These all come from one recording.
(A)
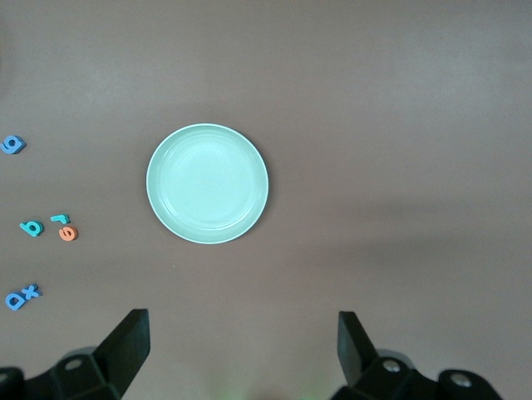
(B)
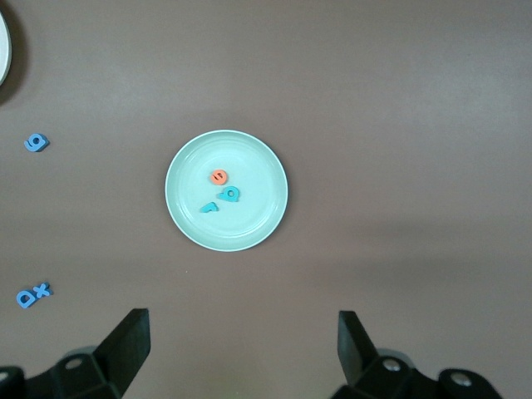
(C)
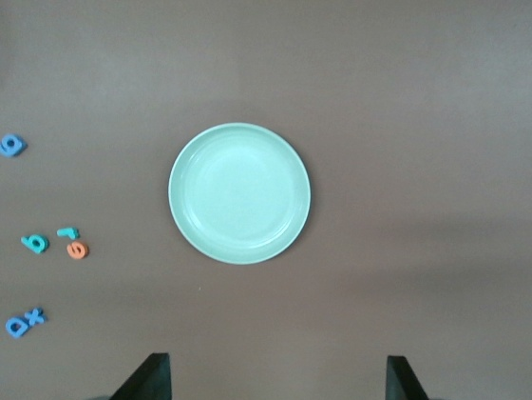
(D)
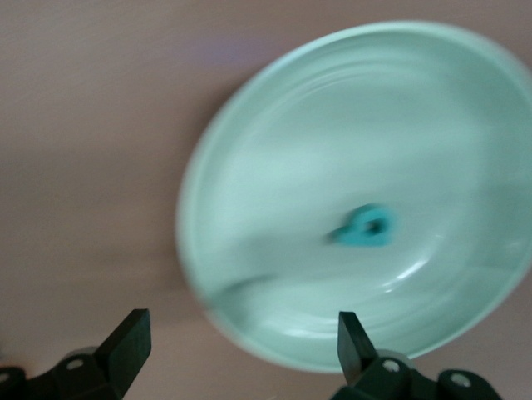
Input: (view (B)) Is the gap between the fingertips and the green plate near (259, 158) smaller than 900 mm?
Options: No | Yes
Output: Yes
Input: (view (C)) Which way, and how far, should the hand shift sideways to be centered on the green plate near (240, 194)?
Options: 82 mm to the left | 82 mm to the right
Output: 82 mm to the left
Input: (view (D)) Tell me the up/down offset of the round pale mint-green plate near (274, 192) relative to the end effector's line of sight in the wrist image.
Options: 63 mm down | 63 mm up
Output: 63 mm up
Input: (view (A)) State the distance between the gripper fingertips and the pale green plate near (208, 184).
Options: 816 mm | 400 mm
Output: 400 mm
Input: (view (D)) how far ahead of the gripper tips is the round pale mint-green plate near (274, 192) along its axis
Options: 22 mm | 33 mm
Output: 22 mm
